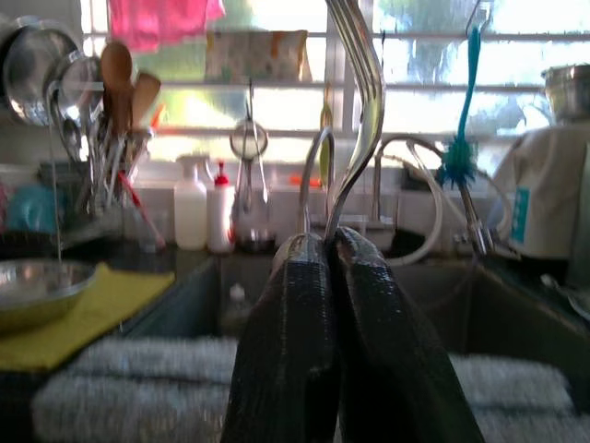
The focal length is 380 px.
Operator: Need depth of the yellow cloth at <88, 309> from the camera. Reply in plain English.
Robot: Judging by eye, the yellow cloth at <88, 309> is 458 millimeters from the camera.
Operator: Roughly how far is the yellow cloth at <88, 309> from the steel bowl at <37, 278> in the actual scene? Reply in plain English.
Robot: In the real scene, the yellow cloth at <88, 309> and the steel bowl at <37, 278> are separated by 100 millimeters, point to point.
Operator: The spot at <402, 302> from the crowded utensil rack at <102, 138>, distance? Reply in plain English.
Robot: The 3D distance between the spot at <402, 302> and the crowded utensil rack at <102, 138> comes to 767 millimeters.
